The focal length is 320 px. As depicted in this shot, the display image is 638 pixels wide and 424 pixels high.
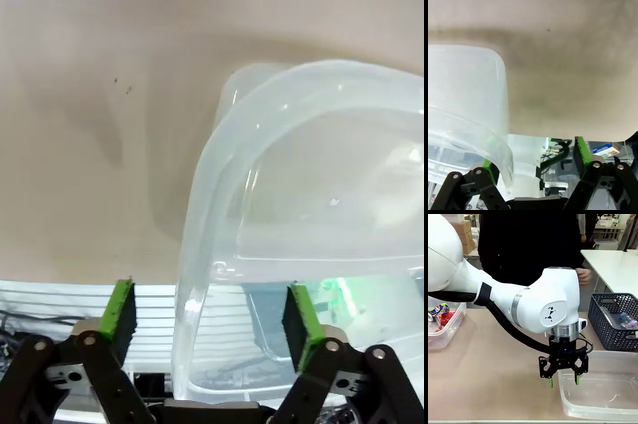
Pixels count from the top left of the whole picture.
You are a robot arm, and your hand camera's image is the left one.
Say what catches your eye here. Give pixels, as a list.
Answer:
- basket (334, 177)

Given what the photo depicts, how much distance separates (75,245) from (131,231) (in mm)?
42

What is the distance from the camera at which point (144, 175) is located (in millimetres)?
199

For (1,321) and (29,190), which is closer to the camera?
(29,190)

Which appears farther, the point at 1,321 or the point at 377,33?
the point at 1,321

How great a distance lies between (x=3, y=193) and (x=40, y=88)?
0.07 metres

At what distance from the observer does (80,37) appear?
0.14 metres

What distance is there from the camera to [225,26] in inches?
6.08

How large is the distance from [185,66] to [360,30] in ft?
0.40

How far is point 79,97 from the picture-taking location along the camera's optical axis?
0.15 metres

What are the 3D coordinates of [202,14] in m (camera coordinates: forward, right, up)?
(0.147, -0.003, 0.104)

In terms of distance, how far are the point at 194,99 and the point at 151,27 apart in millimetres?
49

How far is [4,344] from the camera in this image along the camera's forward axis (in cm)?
48.0

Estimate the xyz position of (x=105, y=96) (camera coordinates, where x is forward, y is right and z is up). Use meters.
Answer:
(0.160, -0.057, 0.064)

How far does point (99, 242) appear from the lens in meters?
0.22

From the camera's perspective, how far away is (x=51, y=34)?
0.423 feet

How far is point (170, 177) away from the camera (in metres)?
0.21

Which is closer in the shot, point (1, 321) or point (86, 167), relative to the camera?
point (86, 167)
